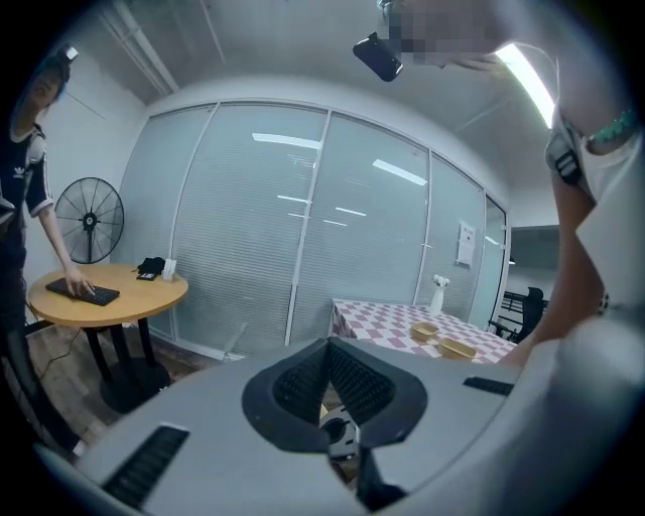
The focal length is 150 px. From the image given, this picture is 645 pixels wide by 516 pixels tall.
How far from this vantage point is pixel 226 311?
1.032 metres

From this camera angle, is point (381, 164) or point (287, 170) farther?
point (381, 164)

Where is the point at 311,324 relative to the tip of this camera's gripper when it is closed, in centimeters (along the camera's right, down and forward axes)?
(-10.4, 44.6, 102.2)

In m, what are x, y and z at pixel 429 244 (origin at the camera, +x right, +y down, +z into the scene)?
(0.972, -0.146, 1.234)

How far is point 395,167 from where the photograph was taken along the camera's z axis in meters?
1.142

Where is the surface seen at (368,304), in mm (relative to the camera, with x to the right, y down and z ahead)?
(326, 332, 1078)

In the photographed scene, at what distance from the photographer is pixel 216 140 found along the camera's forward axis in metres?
0.912

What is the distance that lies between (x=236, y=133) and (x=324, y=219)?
1.054 meters

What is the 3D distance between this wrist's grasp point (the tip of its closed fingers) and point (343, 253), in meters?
1.032

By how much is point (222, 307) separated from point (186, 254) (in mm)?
508

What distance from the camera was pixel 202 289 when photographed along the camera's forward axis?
0.991 m

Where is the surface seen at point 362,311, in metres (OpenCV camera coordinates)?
(0.240, 0.328, 0.918)

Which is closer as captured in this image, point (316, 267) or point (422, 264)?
point (316, 267)

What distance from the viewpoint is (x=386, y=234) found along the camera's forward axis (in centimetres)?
116.6

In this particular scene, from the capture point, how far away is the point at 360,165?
1.100m

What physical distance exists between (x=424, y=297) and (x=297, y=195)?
4.699ft

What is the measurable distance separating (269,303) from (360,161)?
1.332m

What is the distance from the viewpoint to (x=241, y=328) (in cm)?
105.6

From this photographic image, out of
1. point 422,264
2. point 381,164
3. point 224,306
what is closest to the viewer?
point 224,306

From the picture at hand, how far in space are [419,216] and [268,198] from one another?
1.270m

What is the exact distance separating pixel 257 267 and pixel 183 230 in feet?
2.275

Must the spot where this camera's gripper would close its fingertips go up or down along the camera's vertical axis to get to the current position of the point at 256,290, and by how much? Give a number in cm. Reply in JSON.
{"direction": "down", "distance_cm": 17.3}

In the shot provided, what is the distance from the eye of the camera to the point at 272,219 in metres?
1.041

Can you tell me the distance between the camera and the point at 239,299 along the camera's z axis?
104.2cm

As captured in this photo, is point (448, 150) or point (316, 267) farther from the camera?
point (448, 150)

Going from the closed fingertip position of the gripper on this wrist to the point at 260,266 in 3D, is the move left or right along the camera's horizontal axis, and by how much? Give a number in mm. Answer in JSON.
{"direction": "left", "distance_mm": 468}

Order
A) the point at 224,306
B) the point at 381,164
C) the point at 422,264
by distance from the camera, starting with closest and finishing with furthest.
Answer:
the point at 224,306
the point at 381,164
the point at 422,264
